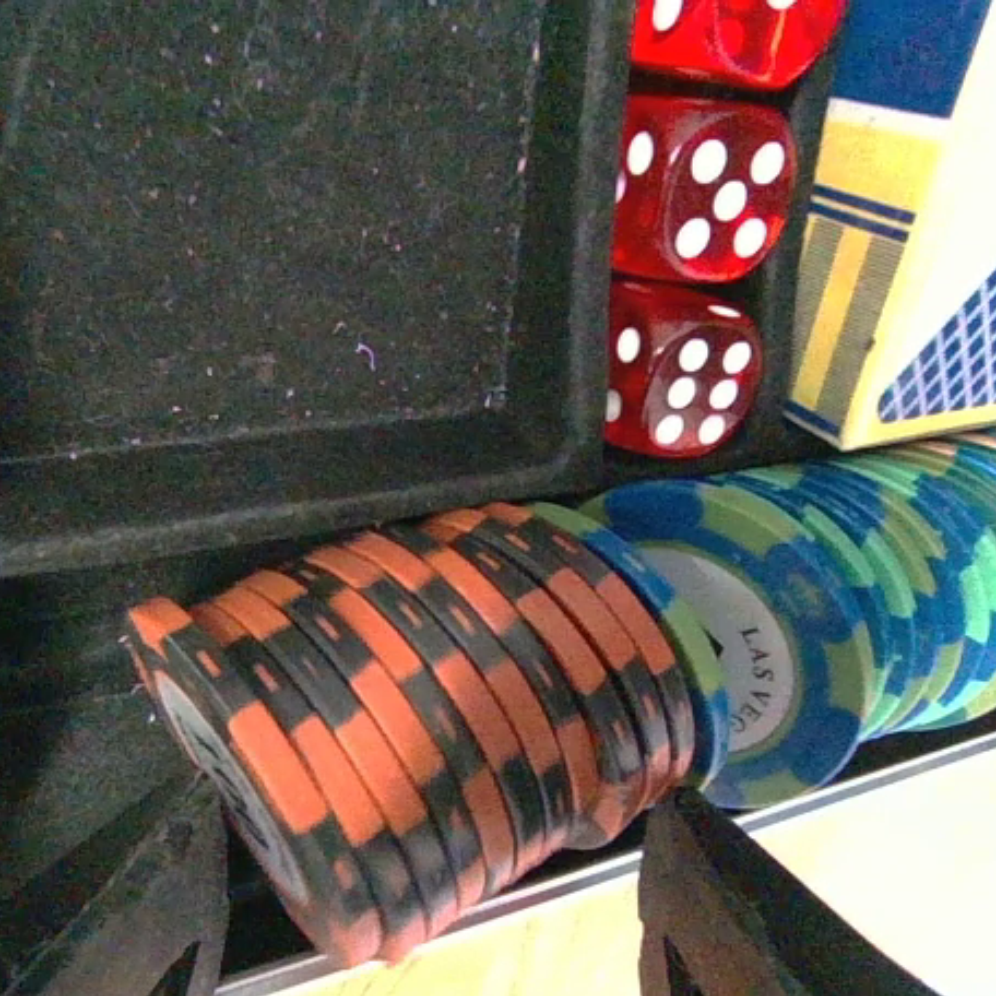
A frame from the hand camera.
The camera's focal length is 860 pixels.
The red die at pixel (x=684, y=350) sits 0.058 m from the gripper's fingertips.
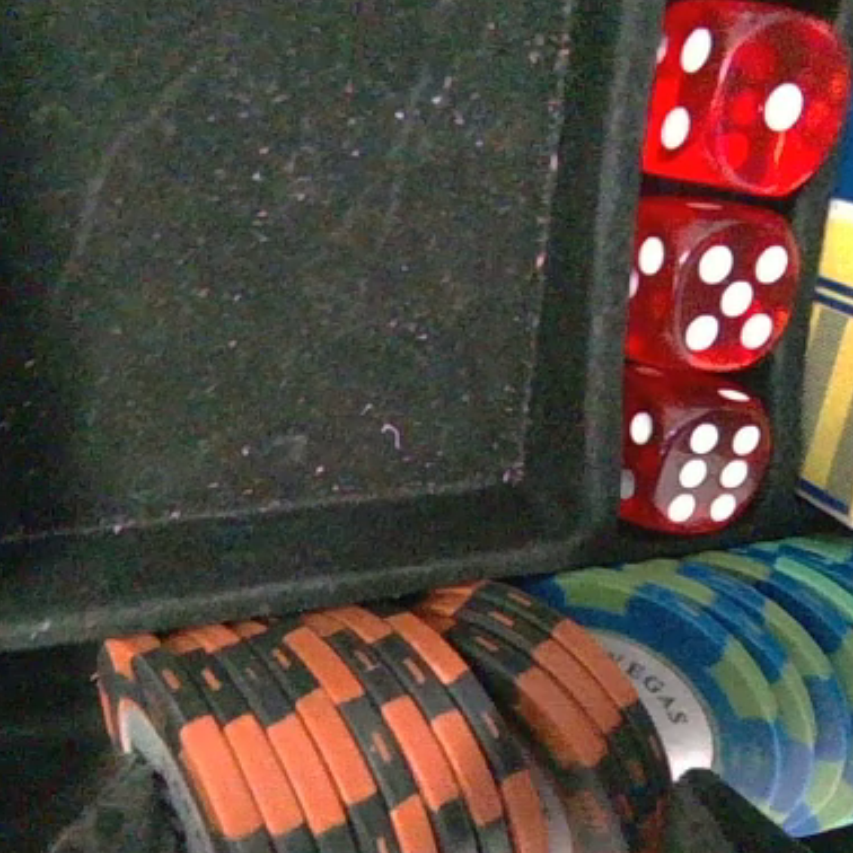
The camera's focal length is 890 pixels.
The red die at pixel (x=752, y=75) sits 0.083 m from the gripper's fingertips.
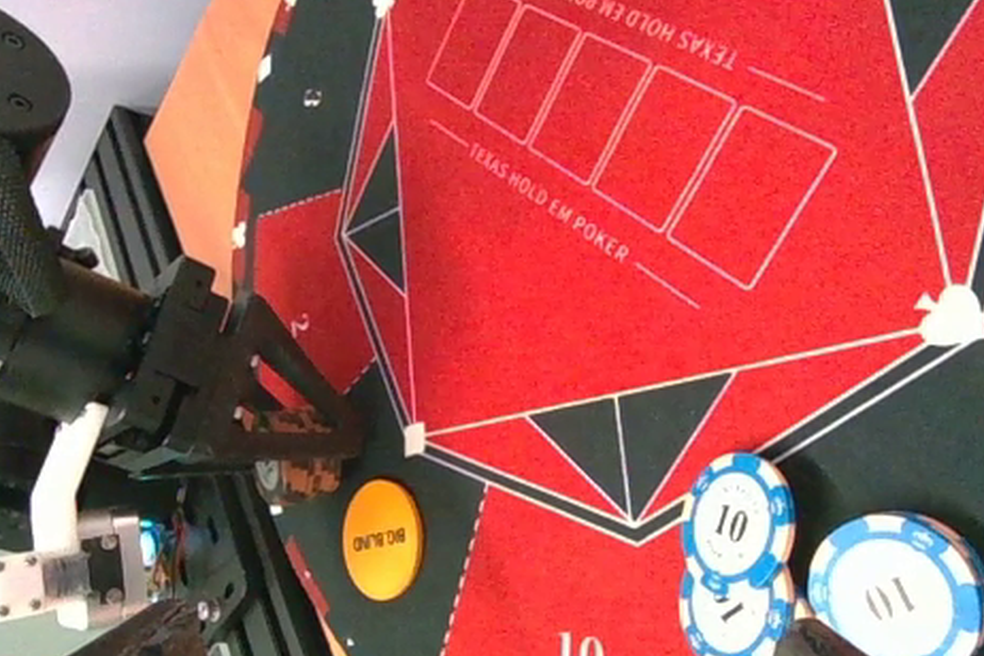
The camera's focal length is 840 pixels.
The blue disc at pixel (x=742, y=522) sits 0.149 m from the gripper's fingertips.
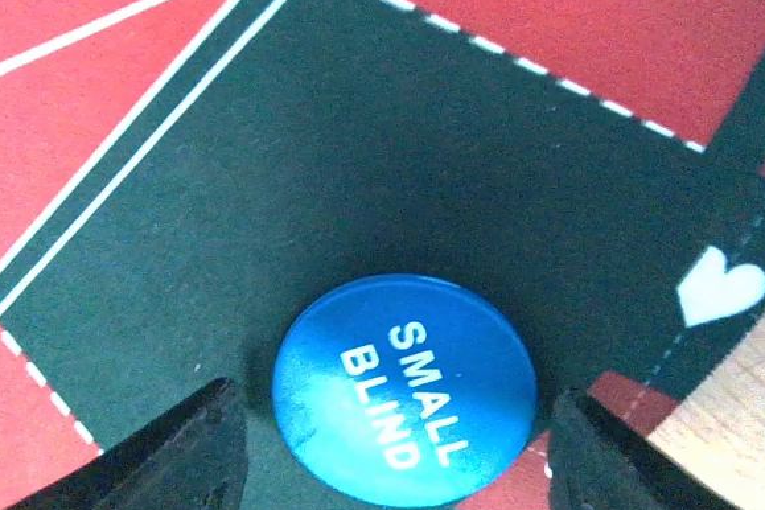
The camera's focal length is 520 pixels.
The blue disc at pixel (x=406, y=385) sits 0.005 m from the gripper's fingertips.
